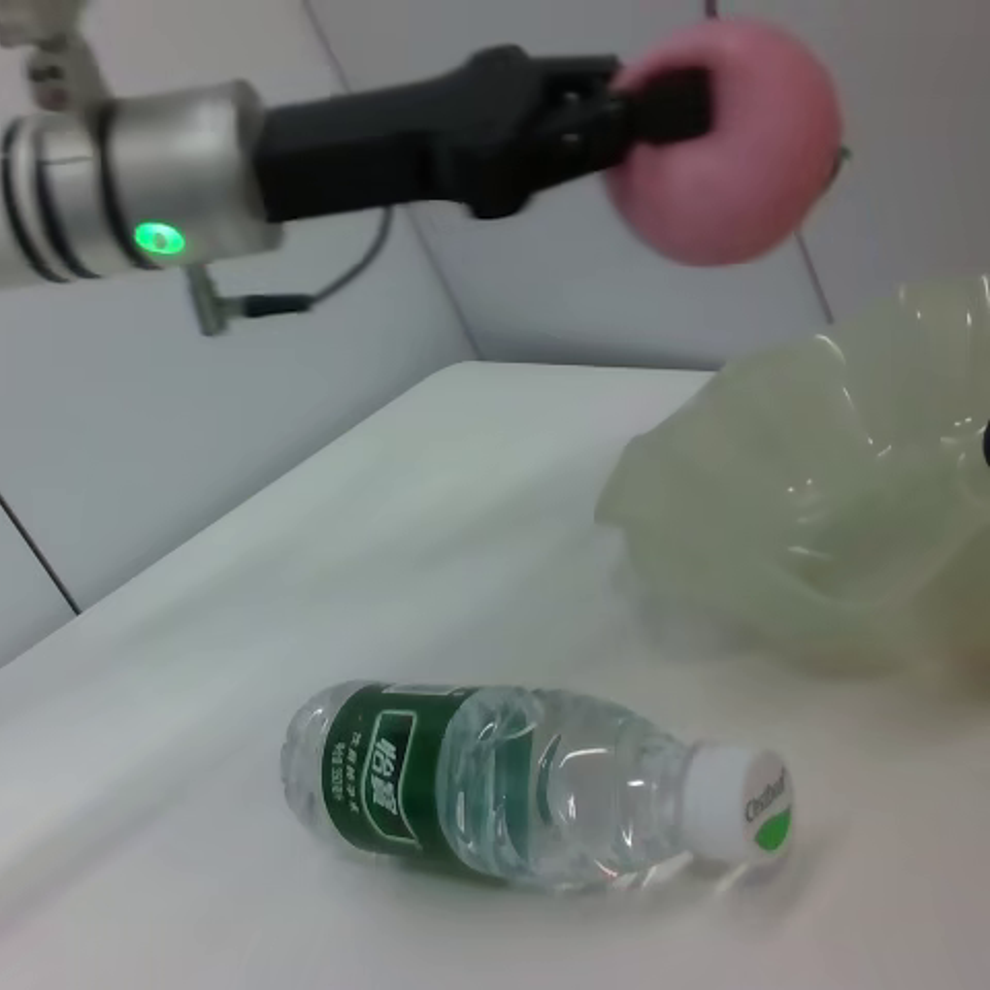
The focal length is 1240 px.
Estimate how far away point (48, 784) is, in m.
0.65
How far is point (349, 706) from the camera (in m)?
0.43
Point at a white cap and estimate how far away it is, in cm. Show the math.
Location: (735, 788)
Opposite edges: (680, 797), (791, 813)
Span in the image = sqrt((791 - 680)^2 + (813 - 797)^2) = 112 px
Real span: about 3.0 cm
Distance = focal length * real span / span in the image = 1240 * 3.0 / 112 = 33.2 cm
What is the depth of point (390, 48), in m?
0.80
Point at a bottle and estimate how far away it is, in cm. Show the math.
Location: (547, 788)
Opposite edges: (519, 880), (553, 692)
Span in the image = sqrt((553 - 519)^2 + (880 - 692)^2) = 191 px
Real span: about 5.8 cm
Distance = focal length * real span / span in the image = 1240 * 5.8 / 191 = 37.7 cm
